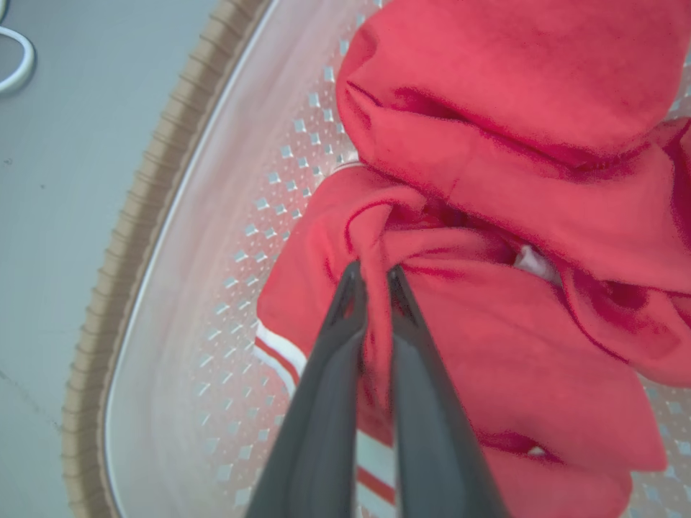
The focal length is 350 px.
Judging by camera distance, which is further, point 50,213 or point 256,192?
point 50,213

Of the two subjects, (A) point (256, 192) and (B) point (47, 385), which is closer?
(A) point (256, 192)

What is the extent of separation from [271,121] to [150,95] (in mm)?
220

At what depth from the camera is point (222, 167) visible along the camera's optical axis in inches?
5.71

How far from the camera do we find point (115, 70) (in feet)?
1.043

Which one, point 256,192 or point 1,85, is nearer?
point 256,192

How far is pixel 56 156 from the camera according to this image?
0.338m

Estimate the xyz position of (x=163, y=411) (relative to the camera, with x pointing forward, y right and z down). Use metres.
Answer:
(0.161, -0.078, 0.066)

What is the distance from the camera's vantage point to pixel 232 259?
0.581 feet

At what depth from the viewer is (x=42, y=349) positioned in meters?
0.347

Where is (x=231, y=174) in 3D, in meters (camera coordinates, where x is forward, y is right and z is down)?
(0.151, -0.047, -0.035)

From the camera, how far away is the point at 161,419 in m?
0.159

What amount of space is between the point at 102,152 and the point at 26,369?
0.220 m

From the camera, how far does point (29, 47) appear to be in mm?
343

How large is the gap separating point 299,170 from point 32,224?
0.314 meters

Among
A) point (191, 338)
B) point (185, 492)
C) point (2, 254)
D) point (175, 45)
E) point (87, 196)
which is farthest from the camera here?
point (2, 254)

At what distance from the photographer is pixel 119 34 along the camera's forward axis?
0.317 m

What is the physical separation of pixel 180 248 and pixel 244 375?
0.090 m

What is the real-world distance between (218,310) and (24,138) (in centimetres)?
32.5

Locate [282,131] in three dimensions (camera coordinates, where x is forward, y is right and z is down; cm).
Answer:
(16.1, -2.8, -5.8)

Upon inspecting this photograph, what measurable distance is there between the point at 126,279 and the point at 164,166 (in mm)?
42

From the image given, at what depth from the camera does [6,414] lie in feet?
1.198

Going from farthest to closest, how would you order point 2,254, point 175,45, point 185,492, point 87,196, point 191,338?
point 2,254 > point 87,196 > point 175,45 > point 191,338 > point 185,492
